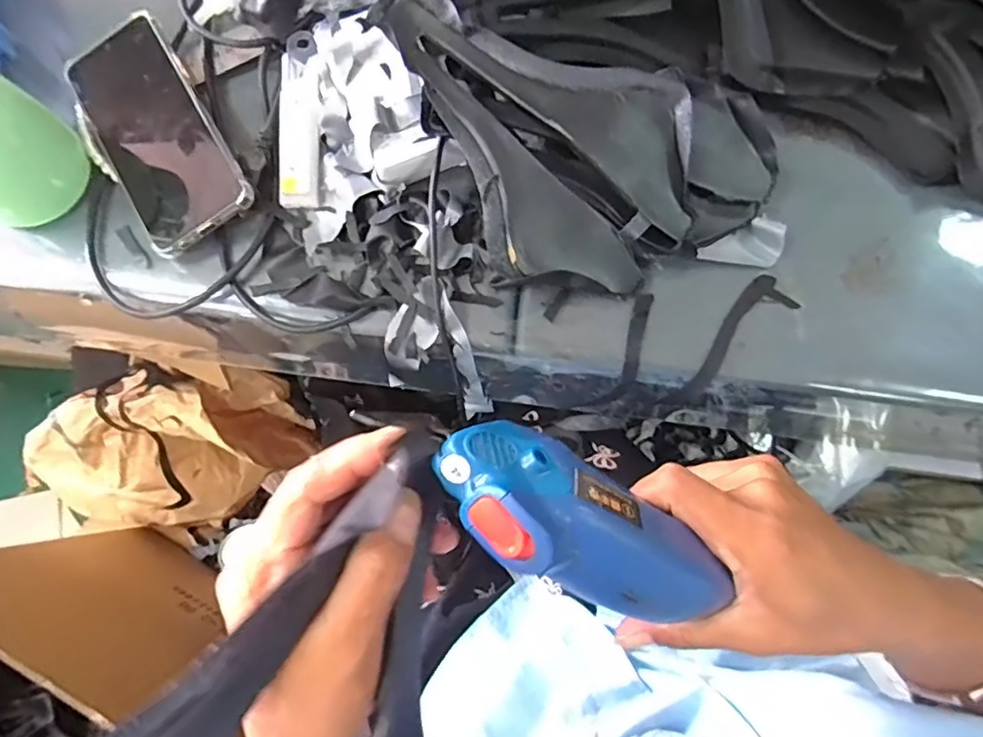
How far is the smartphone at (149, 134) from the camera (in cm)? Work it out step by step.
Edge pixels: (96, 43), (207, 235)
Actual size across the view ≈ 15.1 cm
Apparent size = √((207 - 96)² + (235 - 43)²) = 222 px
Focal length ≈ 590 px
Depth = focal length · actual size / apparent size = 590 · 15.1 / 222 = 40.1 cm
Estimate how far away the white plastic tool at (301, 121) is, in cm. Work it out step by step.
Edge pixels: (297, 61), (296, 209)
Actual size across the view ≈ 10.3 cm
Apparent size = √((297 - 296)² + (209 - 61)²) = 148 px
Depth = focal length · actual size / apparent size = 590 · 10.3 / 148 = 41.1 cm
